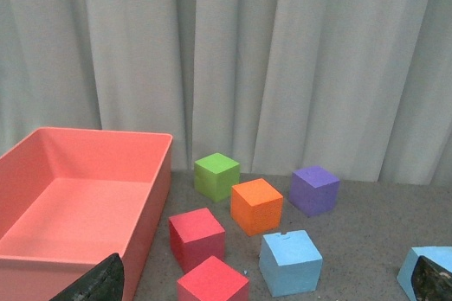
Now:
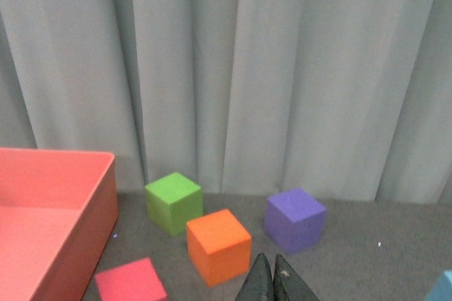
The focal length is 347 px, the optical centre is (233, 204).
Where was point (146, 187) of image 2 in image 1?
[195, 163]
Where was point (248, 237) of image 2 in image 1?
[280, 196]
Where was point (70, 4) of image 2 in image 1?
[145, 19]
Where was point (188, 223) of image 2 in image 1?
[233, 186]
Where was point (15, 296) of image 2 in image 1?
[101, 238]
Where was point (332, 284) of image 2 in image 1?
[344, 237]
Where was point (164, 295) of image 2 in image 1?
[223, 230]
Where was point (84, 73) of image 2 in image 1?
[149, 71]
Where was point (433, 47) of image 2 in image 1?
[423, 54]
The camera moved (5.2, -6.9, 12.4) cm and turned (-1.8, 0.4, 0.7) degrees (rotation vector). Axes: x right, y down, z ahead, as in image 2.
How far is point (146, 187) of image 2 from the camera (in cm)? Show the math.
Same point in image 1: (195, 163)
Lens distortion: small
With the camera's turn undone = (195, 163) rotated by (1.8, -0.4, -0.7) degrees = (192, 152)
Shift in x = 192 - 146 = 46 px
Pixels from centre = 192 - 233 = -41 px
Depth = (focal length · move right - pixels from centre · move ahead) / shift = (347 · 5.2 - (-41) · 12.4) / 46 = (1804.4 - (-508.4)) / 46 = 2312.8 / 46 = 50.3 cm
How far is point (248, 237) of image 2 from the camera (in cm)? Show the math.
Same point in image 1: (280, 196)
Lens distortion: small
With the camera's turn undone = (280, 196) rotated by (1.8, -0.4, -0.7) degrees = (277, 185)
Shift in y = 185 - 237 = -52 px
Pixels from centre = 185 - 204 = -19 px
Depth = (focal length · move down - pixels from centre · move ahead) / shift = (347 · (-6.9) - (-19) · 12.4) / (-52) = (-2394.3 - (-235.6)) / (-52) = -2158.7 / (-52) = 41.5 cm
